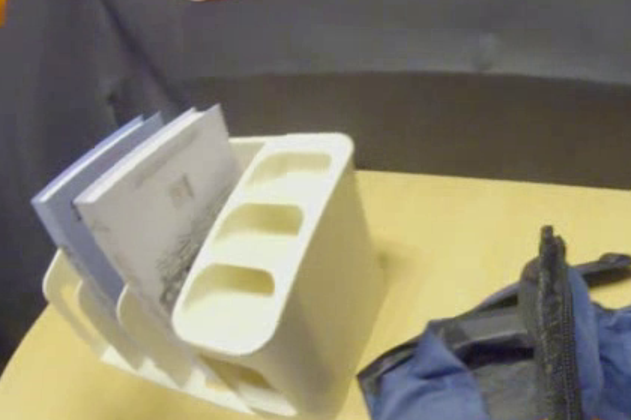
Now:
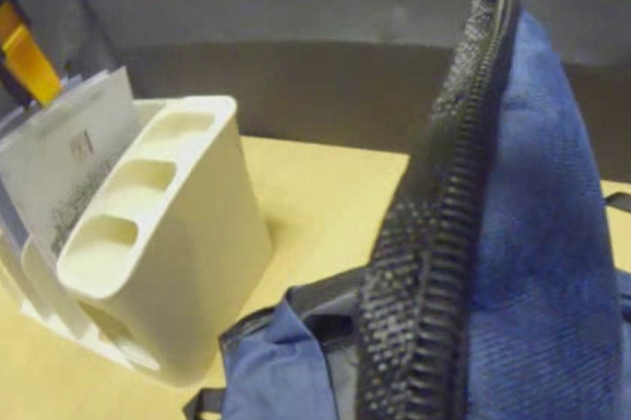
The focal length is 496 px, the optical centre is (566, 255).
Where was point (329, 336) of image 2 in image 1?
[477, 365]
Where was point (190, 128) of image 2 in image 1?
[297, 167]
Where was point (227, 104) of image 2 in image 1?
[341, 142]
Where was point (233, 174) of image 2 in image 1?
[351, 213]
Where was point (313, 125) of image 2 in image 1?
[400, 152]
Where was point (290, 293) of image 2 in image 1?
[433, 327]
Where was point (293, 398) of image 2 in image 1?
out of view
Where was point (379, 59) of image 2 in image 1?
[471, 87]
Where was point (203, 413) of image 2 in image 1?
out of view
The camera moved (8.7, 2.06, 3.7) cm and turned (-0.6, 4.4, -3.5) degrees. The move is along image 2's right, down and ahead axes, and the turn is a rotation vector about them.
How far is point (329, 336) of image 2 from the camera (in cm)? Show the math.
Match in image 1: (477, 365)
Lens distortion: too large to triangulate
Estimated depth: about 36.5 cm
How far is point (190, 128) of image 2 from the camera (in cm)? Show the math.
Match in image 1: (297, 167)
Lens distortion: too large to triangulate
Estimated depth: about 37.0 cm
